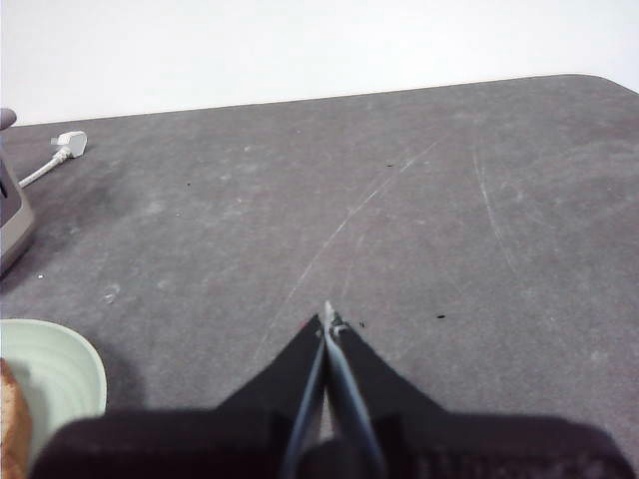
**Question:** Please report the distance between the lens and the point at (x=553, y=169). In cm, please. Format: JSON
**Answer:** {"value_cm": 46}

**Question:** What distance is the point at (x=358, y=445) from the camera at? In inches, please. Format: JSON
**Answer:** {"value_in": 3}

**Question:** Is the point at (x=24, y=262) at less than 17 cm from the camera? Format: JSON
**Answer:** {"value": false}

